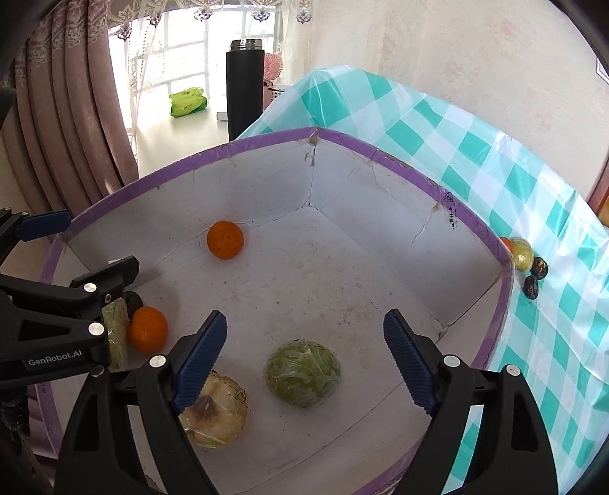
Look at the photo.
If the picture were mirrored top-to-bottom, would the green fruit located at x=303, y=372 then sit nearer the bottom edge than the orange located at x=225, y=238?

No.

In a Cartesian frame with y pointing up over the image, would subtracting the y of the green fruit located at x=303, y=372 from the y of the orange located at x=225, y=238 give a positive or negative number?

Positive.

